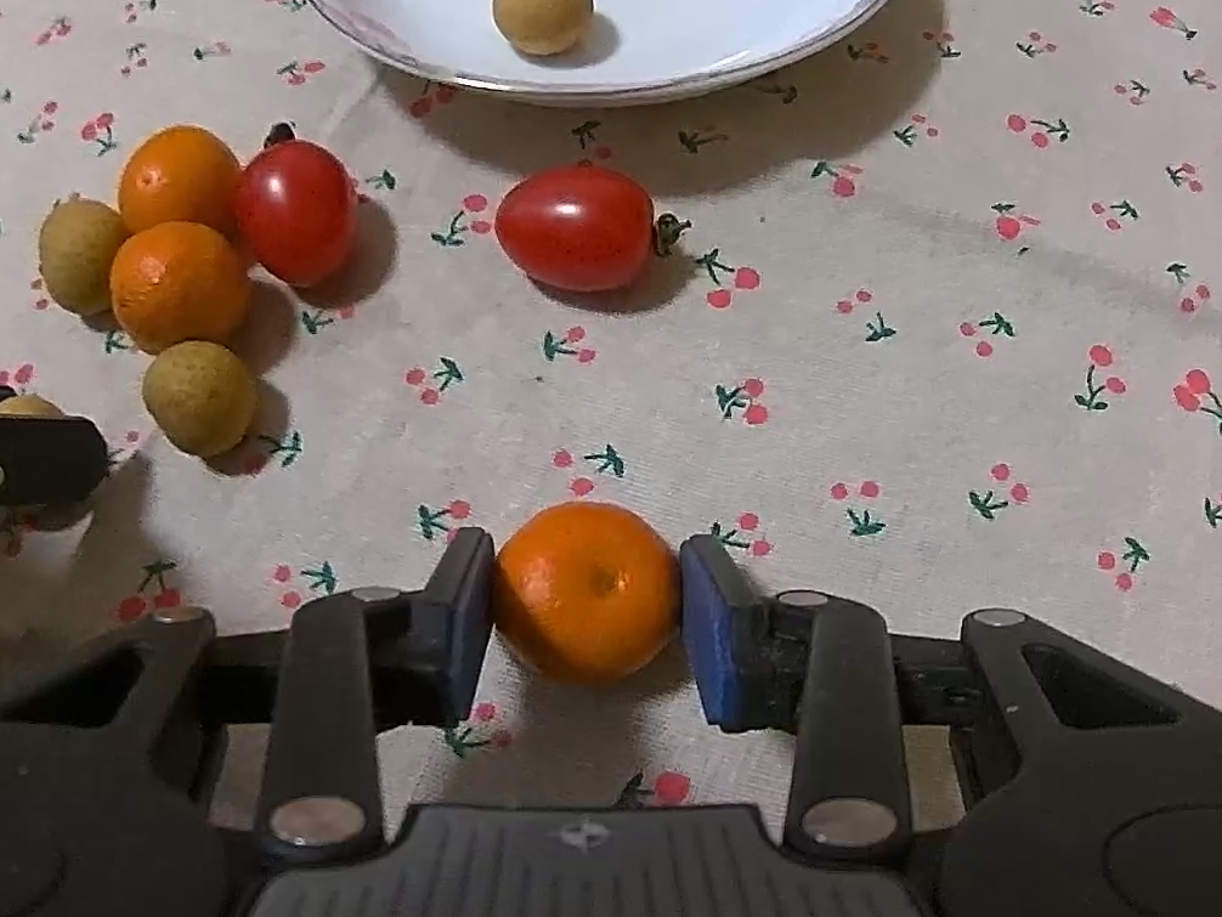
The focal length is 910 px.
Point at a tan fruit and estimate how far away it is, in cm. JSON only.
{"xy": [198, 390], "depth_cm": 18.6}
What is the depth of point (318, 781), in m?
0.062
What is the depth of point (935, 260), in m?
0.211
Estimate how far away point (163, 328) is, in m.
0.190
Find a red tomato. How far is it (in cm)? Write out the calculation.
Pixel: (576, 226)
Opposite edges: (496, 228), (652, 228)
Size in pixels = 652 − 496 = 156 px
True size ≈ 3.6 cm
Depth = focal length × true size ÷ size in pixels = 910 × 3.6 ÷ 156 = 21.0 cm
